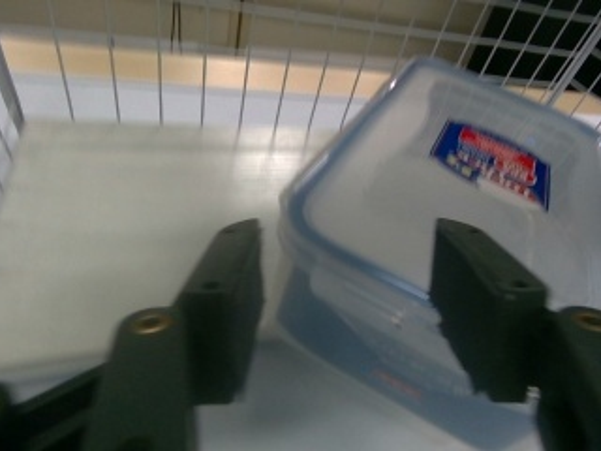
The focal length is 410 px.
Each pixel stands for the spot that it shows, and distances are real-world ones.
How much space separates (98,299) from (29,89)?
0.179 metres

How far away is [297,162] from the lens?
0.266m

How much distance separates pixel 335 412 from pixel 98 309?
0.107 m

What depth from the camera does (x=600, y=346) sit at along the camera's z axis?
0.060 meters

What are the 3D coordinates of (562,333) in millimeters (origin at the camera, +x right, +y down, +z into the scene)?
(42, 17, 64)

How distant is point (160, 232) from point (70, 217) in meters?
0.043

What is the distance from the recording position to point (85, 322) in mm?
165

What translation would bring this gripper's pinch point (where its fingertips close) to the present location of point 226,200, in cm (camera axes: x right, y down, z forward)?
(-5.3, -2.2, 11.5)

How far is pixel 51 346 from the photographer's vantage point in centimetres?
15.5

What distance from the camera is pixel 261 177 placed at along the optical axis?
24.8cm

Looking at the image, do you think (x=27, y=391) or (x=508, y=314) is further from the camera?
(x=27, y=391)

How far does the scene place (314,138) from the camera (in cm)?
28.9

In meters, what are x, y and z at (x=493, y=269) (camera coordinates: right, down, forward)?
(0.037, 0.009, 0.078)

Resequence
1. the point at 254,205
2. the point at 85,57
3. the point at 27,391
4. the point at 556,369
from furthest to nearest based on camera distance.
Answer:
the point at 85,57, the point at 254,205, the point at 27,391, the point at 556,369

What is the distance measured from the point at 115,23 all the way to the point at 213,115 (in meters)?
1.202

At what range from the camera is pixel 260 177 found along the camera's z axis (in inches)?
9.75

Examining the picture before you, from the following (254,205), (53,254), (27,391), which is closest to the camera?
(27,391)

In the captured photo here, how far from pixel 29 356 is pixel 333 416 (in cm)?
11.9

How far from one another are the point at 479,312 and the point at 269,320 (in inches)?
4.93

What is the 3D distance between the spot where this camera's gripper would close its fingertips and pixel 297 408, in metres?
0.087

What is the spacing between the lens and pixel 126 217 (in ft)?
0.677

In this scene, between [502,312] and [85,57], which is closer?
[502,312]

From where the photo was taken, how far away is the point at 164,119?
10.69 inches

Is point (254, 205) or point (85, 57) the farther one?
point (85, 57)

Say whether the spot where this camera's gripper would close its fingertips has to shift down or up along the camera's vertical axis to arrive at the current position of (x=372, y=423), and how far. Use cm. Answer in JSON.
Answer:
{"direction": "down", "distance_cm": 7.5}

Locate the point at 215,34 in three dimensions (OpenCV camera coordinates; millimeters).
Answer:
(-280, -627, 1342)

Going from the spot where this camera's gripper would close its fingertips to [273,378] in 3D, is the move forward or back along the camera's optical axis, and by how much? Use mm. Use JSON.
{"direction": "forward", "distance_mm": 60}
